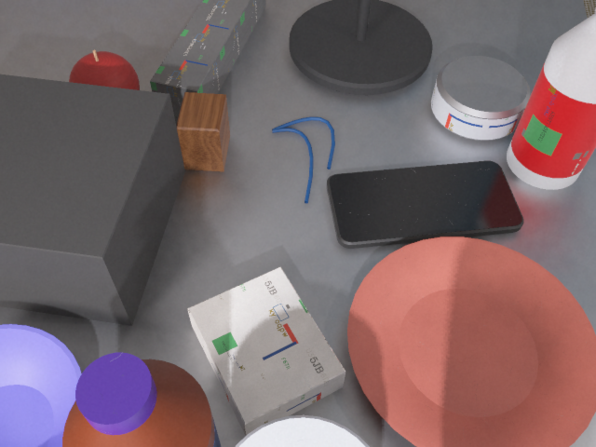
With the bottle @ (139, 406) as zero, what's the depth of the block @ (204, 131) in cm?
25.2 cm
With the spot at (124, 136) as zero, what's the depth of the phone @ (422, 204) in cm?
7.3 cm
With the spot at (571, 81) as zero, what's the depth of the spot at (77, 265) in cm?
-6.0 cm
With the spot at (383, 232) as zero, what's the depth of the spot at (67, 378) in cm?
-9.0 cm
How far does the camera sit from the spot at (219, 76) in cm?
58.2 cm
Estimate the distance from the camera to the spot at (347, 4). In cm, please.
65.9 cm
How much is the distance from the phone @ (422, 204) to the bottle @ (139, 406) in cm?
32.3 cm
